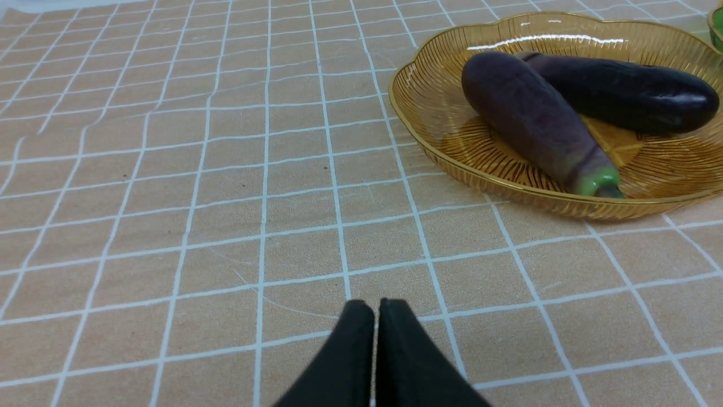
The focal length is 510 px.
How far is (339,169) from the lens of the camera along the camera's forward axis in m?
0.366

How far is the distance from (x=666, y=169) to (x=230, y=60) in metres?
0.391

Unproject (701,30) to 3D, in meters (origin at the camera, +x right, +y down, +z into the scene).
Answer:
(0.328, -0.174, 0.496)

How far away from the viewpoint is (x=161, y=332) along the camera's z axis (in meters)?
0.271

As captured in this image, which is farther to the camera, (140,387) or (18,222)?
(18,222)

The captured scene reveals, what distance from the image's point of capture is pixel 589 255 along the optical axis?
0.292 metres

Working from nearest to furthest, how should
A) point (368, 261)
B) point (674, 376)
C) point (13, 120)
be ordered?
point (674, 376) < point (368, 261) < point (13, 120)

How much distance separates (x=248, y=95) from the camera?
0.451 meters

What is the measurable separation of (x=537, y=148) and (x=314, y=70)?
23.7 cm

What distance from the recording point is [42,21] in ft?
2.019

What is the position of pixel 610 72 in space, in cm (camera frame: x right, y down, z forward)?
(17.1, -9.5, 35.6)

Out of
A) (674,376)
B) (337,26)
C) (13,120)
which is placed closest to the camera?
(674,376)

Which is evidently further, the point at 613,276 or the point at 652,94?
the point at 652,94

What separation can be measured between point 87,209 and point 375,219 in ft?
0.646

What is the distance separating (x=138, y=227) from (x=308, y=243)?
11.5 centimetres

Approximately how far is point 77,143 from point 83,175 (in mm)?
47

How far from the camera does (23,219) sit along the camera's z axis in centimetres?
34.4

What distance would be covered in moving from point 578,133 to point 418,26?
0.921 ft

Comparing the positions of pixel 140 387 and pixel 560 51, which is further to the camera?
pixel 560 51

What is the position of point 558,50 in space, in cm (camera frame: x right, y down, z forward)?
(16.5, -13.5, 43.4)

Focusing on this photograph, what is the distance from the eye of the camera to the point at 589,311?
264 mm

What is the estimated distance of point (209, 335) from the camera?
0.268m

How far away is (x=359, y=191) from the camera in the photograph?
34.6 cm
